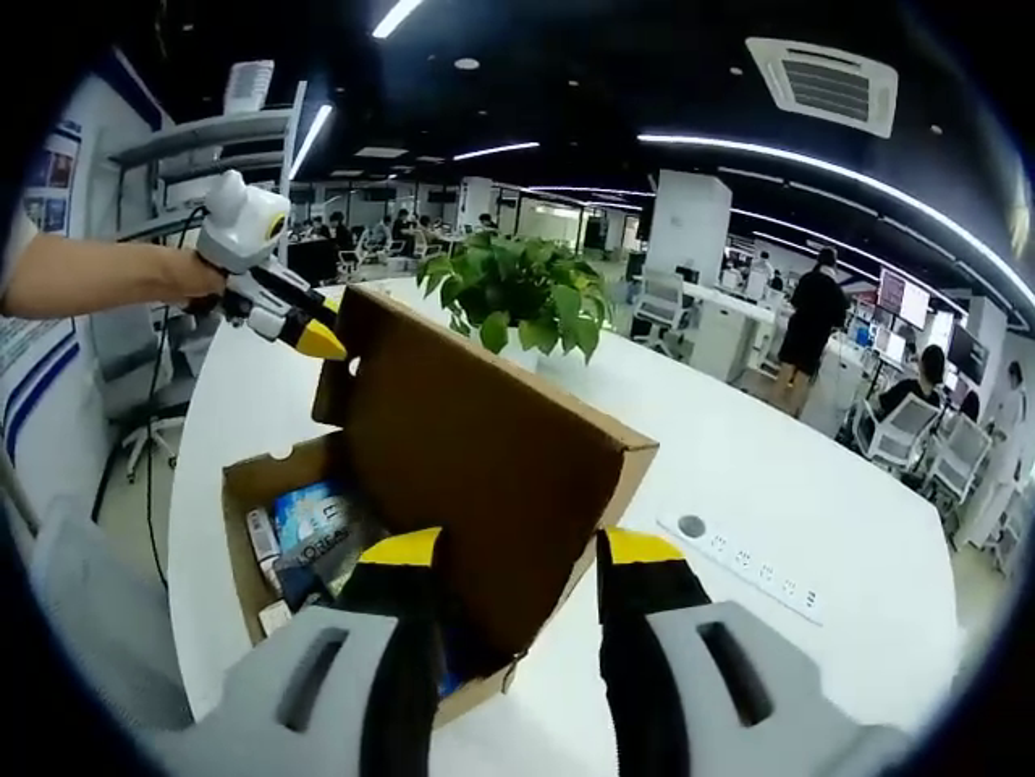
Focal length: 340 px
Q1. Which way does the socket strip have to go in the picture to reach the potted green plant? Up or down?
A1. up

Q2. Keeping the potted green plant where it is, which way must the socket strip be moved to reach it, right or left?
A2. left

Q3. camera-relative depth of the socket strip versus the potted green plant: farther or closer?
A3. closer

